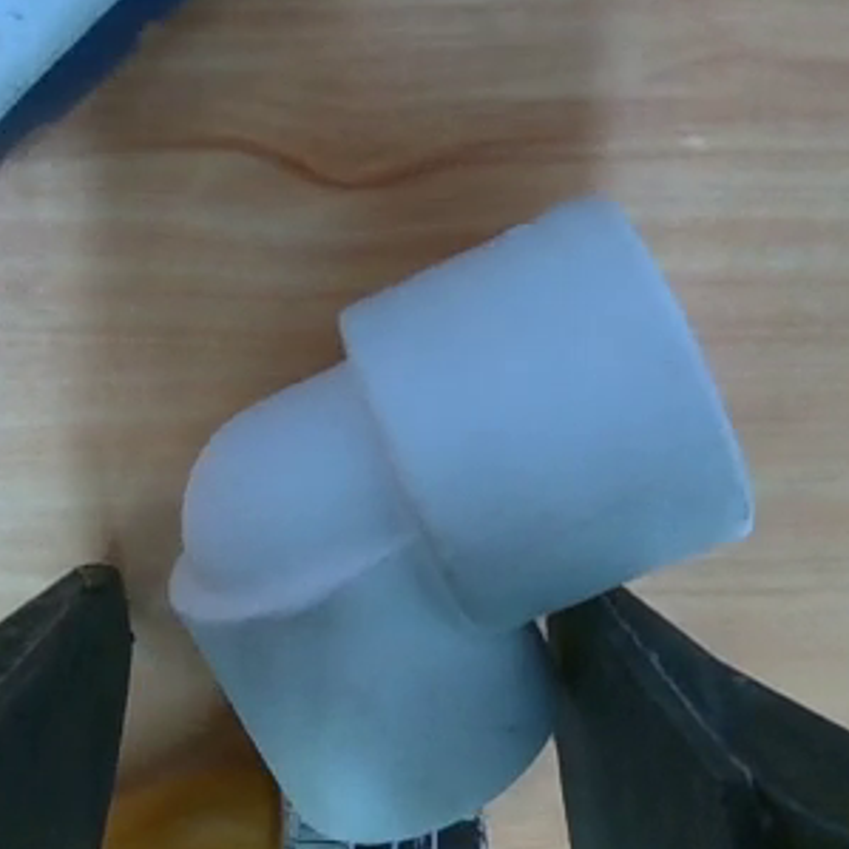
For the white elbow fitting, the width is 0.055 meters.
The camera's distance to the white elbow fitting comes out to 0.108 meters.
